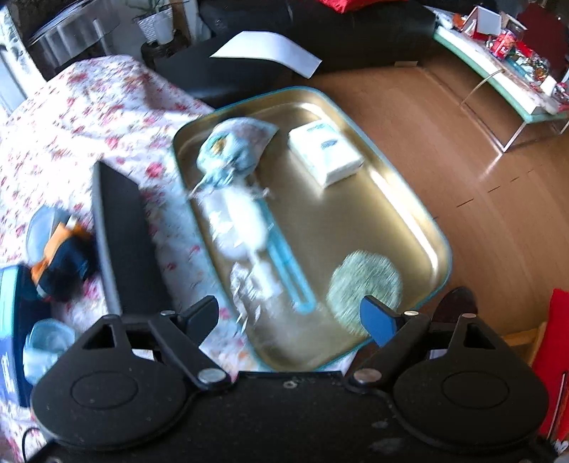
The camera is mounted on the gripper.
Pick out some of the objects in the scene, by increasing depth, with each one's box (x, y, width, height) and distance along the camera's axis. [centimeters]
- green round scrubber: [326, 250, 77, 85]; 19.0 cm
- blue plastic brush: [257, 199, 60, 115]; 21.9 cm
- white tissue pack: [288, 120, 76, 68]; 25.6 cm
- gold metal tray: [173, 87, 279, 284]; 25.9 cm
- white paper sheet: [211, 31, 110, 47]; 54.7 cm
- black sofa: [156, 0, 279, 107]; 75.6 cm

